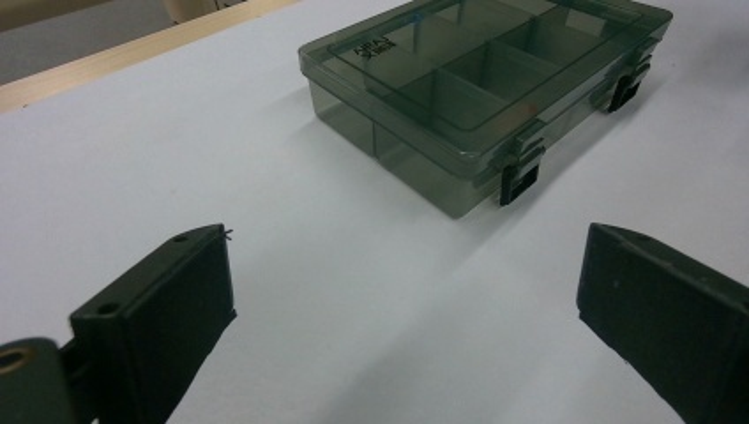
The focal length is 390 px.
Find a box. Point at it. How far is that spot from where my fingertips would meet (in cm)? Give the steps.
Where the fingertips would meet: at (406, 237), depth ≈ 11.4 cm
Box: at (453, 83), depth ≈ 20.5 cm
Forward = object depth − fingertip depth = 20.5 − 11.4 = 9.1 cm
Right of the fingertips ≈ 3.3 cm
Down from the fingertips ≈ -7.6 cm
Straight-line distance = √(forward² + right² + down²) = √(9.1² + 3.3² + (-7.6)²) = 12.3 cm
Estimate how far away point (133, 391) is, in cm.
6.0
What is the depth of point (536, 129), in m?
0.181
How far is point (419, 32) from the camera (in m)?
0.272
